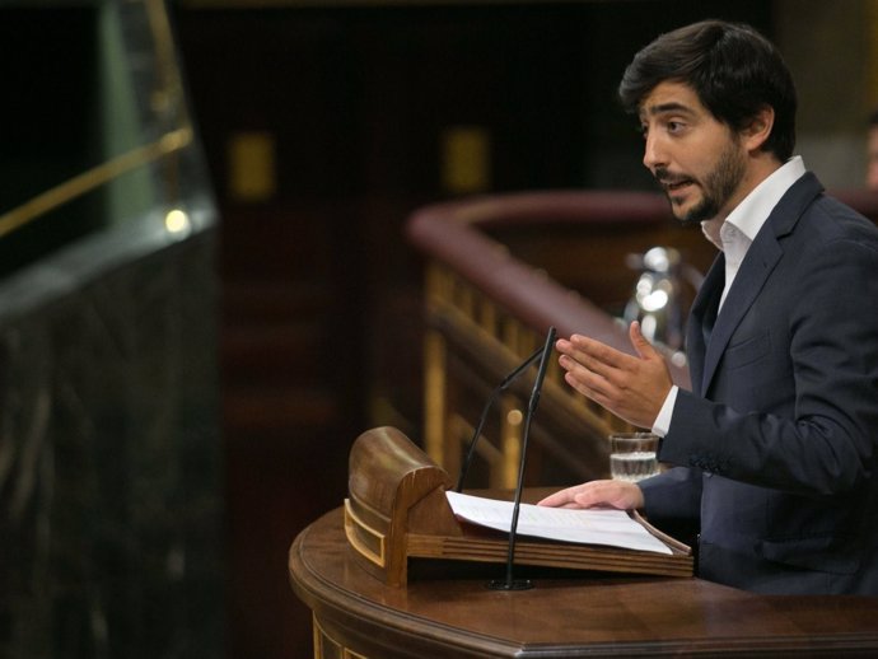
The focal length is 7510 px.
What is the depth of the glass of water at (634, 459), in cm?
1006.8
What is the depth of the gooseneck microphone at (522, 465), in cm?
930.0
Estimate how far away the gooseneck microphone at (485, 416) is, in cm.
948.5
